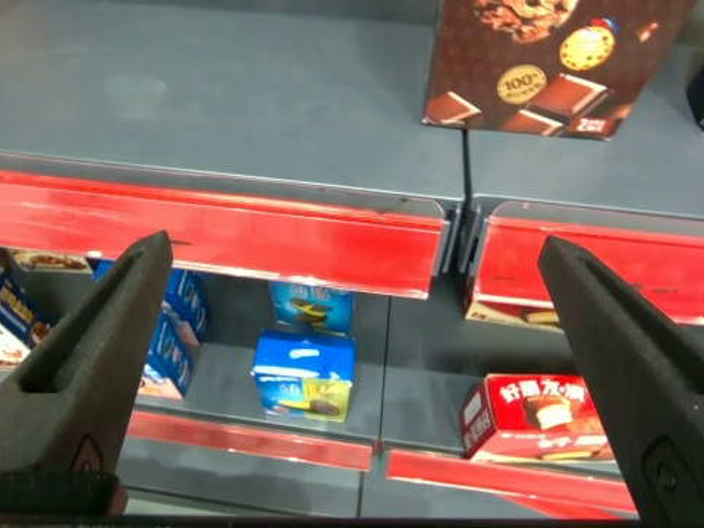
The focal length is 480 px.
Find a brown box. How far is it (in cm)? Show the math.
Location: (540, 59)
Edge pixels: (430, 69), (654, 69)
Span in pixels = 654 - 430 = 224 px
Actual span: about 9.1 cm
Distance from the camera = focal length * actual span / span in pixels = 480 * 9.1 / 224 = 19.5 cm
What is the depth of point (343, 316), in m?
0.57
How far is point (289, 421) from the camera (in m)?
0.56
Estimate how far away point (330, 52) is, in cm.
27.2
